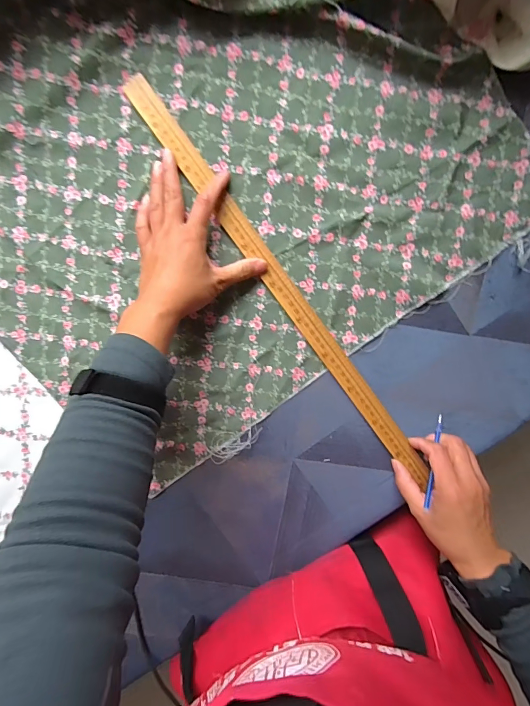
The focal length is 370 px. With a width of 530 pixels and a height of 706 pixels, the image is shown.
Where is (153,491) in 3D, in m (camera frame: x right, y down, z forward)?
(-0.134, 0.167, 0.450)

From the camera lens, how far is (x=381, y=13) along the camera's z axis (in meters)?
0.372

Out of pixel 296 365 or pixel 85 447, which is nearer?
pixel 85 447

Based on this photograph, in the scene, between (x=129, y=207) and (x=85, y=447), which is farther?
(x=129, y=207)

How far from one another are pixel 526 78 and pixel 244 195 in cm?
31.4

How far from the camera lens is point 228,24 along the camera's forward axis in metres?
0.373

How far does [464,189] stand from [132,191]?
1.171ft

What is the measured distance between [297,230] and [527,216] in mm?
251

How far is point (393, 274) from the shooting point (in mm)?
412

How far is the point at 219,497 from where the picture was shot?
1.486 ft

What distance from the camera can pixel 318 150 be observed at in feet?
1.288

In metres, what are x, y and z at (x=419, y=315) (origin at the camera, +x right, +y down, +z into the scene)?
(0.175, -0.042, 0.422)

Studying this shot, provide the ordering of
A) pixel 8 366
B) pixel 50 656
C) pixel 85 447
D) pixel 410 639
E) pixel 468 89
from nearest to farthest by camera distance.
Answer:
pixel 50 656 → pixel 85 447 → pixel 410 639 → pixel 468 89 → pixel 8 366

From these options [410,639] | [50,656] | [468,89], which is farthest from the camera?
[468,89]

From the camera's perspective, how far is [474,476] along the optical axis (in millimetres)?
387

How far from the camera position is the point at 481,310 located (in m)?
0.425

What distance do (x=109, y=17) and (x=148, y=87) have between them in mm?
75

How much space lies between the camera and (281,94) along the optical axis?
38.5 centimetres

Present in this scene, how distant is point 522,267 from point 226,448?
1.281 feet

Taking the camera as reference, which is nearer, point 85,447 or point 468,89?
point 85,447

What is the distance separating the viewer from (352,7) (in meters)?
0.376

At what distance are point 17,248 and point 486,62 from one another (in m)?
0.518

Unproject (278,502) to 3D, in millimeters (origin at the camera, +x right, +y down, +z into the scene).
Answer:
(17, 183, 456)
